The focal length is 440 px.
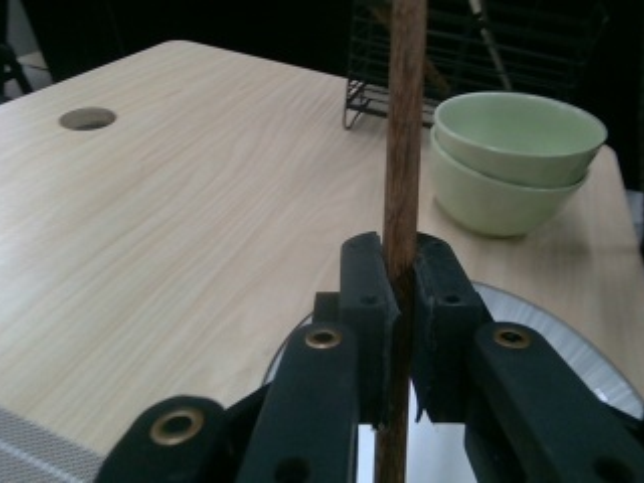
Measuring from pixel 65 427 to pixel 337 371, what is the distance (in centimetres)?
20.4

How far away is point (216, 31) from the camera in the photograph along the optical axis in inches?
49.64

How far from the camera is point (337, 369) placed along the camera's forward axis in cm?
6.4

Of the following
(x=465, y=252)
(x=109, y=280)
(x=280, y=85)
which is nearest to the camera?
(x=109, y=280)

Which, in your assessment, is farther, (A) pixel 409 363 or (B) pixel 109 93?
(B) pixel 109 93

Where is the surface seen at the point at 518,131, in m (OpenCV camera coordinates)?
(0.166, -0.093, 0.356)

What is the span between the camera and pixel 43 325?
0.254 meters

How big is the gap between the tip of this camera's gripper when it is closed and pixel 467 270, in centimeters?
21.9

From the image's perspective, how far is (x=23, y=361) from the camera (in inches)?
9.32

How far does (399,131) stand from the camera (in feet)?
0.291

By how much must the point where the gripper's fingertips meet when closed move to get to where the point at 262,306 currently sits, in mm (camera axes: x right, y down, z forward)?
(-54, 33, 162)

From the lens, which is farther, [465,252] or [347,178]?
[347,178]

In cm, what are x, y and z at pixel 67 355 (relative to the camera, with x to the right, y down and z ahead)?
(-13.5, 6.1, 24.1)

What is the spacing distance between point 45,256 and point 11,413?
0.111m

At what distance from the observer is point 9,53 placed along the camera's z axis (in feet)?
3.042

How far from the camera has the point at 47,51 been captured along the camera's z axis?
1.287m

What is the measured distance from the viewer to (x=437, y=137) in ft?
1.032

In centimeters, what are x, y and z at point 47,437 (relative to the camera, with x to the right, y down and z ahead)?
(-12.6, 9.0, 20.8)

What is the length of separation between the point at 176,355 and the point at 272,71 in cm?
43.3

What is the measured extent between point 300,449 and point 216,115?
45.6cm

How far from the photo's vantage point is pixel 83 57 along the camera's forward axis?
137.2cm

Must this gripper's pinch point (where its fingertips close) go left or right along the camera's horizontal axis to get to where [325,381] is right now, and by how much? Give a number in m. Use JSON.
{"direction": "left", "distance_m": 0.017}

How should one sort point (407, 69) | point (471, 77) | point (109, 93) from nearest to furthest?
point (407, 69) < point (471, 77) < point (109, 93)

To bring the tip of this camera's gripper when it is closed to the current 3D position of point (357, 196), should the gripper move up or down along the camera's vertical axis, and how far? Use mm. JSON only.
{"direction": "up", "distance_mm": 46}

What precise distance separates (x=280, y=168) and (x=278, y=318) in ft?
0.562

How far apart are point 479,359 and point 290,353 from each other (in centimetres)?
3.0
